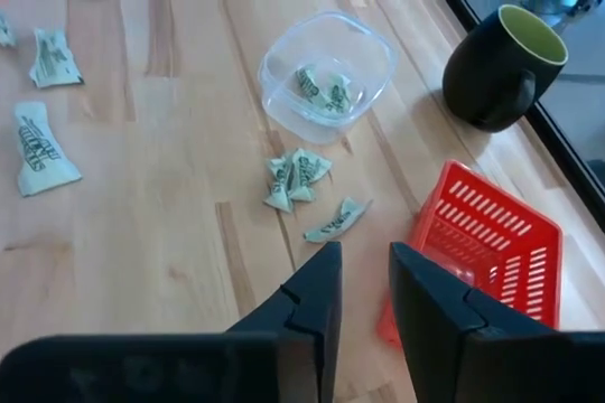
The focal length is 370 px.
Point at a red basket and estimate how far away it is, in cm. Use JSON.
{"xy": [486, 236], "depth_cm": 32.7}
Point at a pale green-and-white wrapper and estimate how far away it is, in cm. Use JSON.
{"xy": [47, 171], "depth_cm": 23.5}
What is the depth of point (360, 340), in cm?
25.4
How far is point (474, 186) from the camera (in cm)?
29.9
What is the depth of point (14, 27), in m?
0.286
